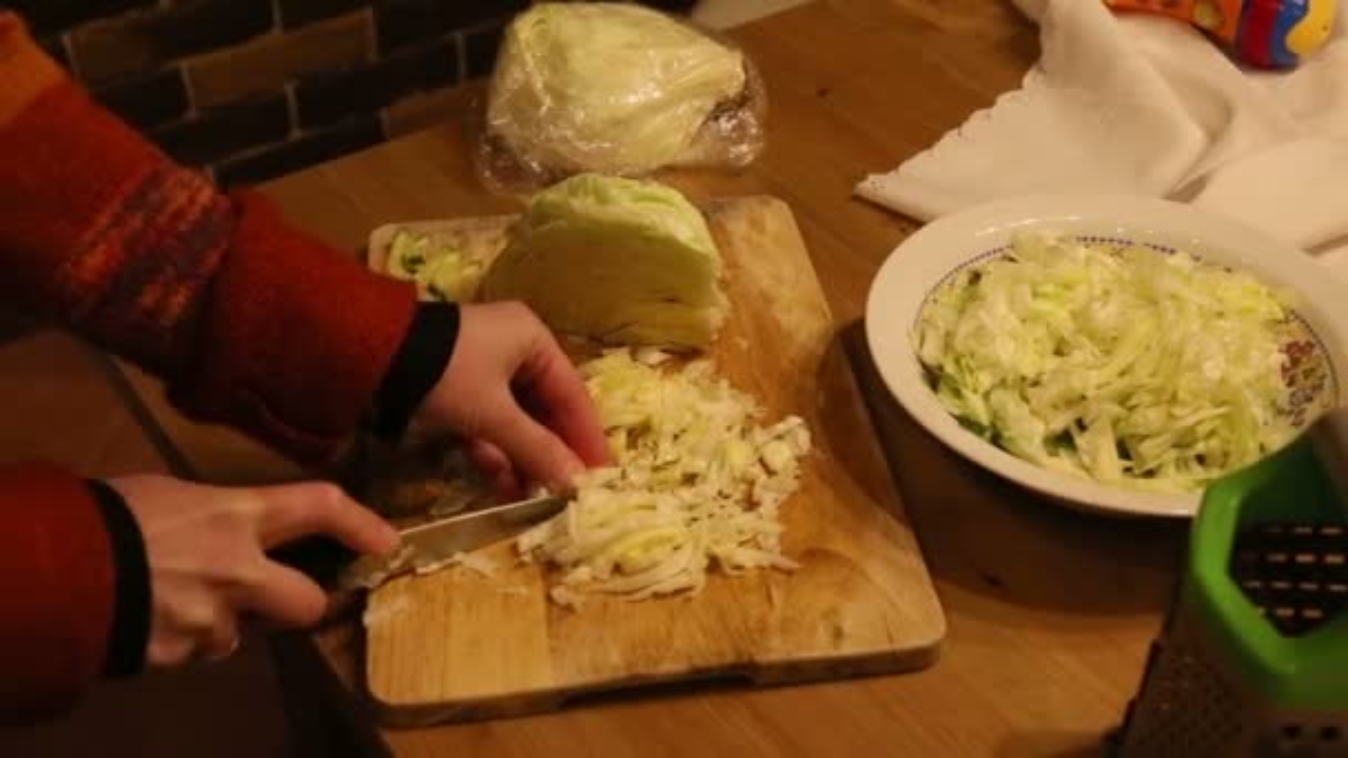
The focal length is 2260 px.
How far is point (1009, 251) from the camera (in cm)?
141.2
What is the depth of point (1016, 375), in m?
1.32
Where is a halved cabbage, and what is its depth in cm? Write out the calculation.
Position in the image: (615, 264)
Opposite edges: (511, 242), (719, 287)
Size in pixels = √((719 - 511)² + (287 - 242)²) = 213 px
True size ≈ 13.0 cm
Depth = focal length · true size / size in pixels = 2260 · 13.0 / 213 = 137.9 cm
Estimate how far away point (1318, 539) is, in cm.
103.5
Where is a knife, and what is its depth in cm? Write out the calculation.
Position in the image: (413, 546)
Opposite edges: (273, 559), (564, 508)
Size in pixels = √((564 - 273)² + (559 - 508)²) = 295 px
True size ≈ 16.1 cm
Depth = focal length · true size / size in pixels = 2260 · 16.1 / 295 = 123.3 cm
